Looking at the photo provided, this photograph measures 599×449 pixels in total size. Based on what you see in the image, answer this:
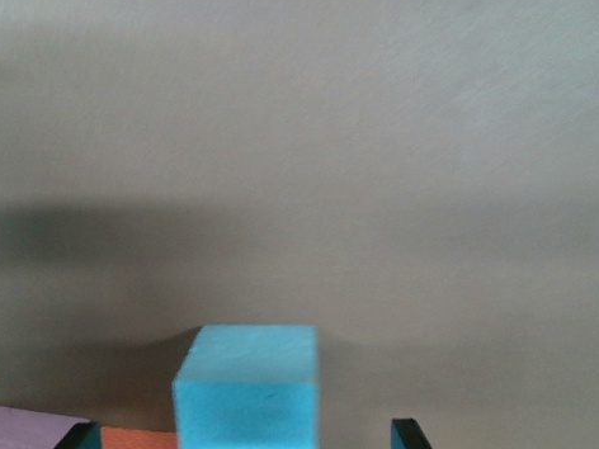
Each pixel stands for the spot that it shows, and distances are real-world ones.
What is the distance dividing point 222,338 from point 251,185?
75mm

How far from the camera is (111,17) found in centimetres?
22.7

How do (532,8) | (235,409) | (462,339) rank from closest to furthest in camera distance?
(235,409) → (532,8) → (462,339)

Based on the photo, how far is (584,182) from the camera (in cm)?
23.9

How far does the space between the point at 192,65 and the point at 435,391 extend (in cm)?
20.5

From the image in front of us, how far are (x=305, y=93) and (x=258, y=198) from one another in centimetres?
5.4

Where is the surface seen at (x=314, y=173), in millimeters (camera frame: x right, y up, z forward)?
(7, 24, 238)

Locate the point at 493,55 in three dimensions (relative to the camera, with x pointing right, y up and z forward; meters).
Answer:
(0.088, 0.077, 0.230)

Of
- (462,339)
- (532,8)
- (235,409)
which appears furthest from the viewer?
(462,339)

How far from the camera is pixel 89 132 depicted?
9.32 inches

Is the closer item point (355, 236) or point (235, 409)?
point (235, 409)

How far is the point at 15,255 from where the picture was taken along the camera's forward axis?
248mm

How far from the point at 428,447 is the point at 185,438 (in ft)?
0.352

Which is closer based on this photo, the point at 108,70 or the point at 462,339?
the point at 108,70

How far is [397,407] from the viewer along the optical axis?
260 mm

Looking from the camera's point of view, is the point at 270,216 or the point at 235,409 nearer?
the point at 235,409

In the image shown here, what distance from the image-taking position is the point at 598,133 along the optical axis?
0.236 meters

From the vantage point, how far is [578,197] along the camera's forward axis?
241 millimetres

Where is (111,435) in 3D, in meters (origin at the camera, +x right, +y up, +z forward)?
(-0.103, -0.116, 0.259)

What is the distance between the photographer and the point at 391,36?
0.750 feet

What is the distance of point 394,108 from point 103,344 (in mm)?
191

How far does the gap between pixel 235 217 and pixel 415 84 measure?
10.5 cm

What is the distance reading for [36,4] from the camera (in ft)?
0.746
